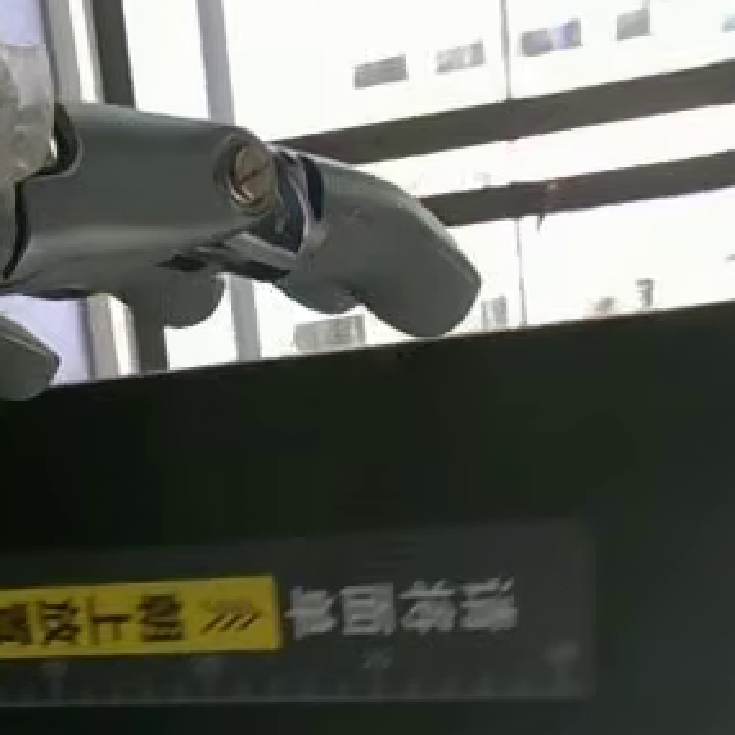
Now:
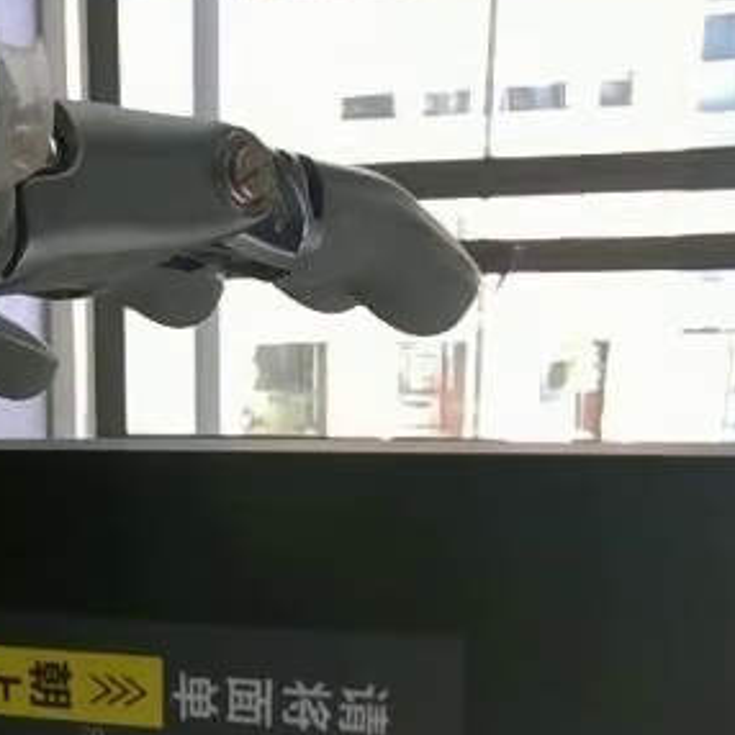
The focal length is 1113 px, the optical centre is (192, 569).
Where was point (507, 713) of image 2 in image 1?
[639, 589]
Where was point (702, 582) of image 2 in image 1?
out of view
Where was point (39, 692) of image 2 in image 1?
[150, 627]
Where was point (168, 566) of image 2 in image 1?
[269, 481]
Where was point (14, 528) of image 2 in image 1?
[108, 462]
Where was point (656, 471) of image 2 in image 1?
out of view
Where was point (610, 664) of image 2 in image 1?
out of view
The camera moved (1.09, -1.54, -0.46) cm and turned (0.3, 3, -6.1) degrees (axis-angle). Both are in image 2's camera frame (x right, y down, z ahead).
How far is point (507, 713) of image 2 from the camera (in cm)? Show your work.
Same point in image 1: (639, 589)
Lens distortion: small
Without the rotation = (639, 589) rotated by (-0.3, -3, 6.1) degrees = (568, 638)
Parallax in y = 638 - 713 = -75 px
Pixels from centre = 638 - 569 = 69 px
Depth = (focal length · move down - pixels from centre · move ahead) / parallax = (1113 · (-1.54) - 69 · (-0.46)) / (-75) = (-1714.02 - (-31.74)) / (-75) = -1682.28 / (-75) = 22.4 cm
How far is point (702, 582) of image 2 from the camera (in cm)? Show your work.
Same point in image 1: out of view, so can't triangulate
Depth ≈ 21.1 cm
